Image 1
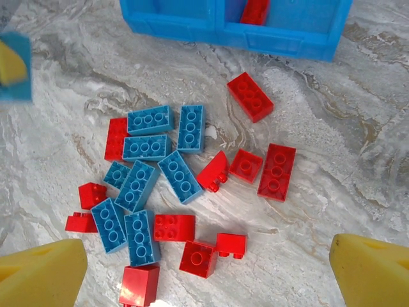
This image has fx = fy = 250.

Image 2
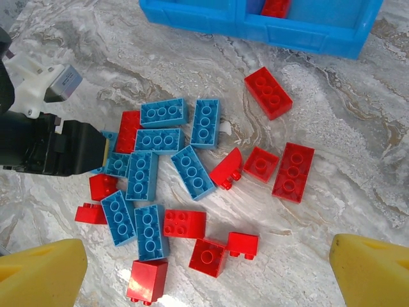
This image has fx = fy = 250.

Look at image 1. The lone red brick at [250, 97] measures 1.4 inches across.
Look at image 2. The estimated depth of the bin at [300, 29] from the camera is 11.4 inches.
